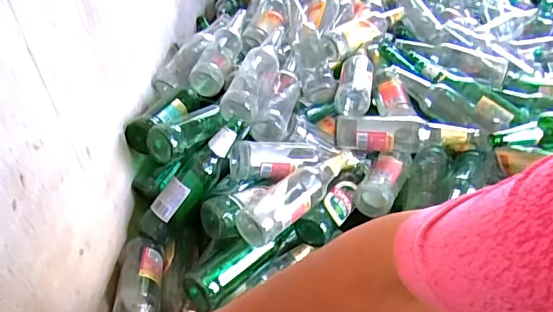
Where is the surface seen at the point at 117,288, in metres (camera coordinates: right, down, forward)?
(-0.262, 0.218, 0.762)

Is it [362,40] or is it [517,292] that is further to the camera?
[362,40]

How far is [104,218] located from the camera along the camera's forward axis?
756 millimetres

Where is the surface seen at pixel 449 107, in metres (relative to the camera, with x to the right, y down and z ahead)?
(0.347, -0.098, 0.928)

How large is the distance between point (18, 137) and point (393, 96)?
2.233ft

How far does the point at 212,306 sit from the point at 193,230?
0.193 meters

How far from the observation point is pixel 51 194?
618 mm

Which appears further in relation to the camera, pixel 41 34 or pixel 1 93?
pixel 41 34

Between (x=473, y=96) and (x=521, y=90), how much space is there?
169 mm

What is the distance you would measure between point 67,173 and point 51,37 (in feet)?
0.610

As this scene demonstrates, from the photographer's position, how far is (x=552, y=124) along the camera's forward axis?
2.797 ft

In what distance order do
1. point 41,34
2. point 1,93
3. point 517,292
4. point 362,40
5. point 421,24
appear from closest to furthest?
point 517,292, point 1,93, point 41,34, point 362,40, point 421,24

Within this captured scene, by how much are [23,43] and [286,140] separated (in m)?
0.499

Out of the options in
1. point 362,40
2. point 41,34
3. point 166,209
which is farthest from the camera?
point 362,40

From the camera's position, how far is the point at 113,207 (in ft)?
2.565

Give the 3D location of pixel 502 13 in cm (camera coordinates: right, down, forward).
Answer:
(60.4, -38.0, 123.7)

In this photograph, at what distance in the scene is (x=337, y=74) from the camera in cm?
103.0

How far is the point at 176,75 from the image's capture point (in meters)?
0.956

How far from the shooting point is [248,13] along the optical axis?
1177mm

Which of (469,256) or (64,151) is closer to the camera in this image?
(469,256)

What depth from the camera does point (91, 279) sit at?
27.57 inches

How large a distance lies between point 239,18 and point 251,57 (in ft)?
0.503

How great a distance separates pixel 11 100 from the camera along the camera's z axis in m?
0.540
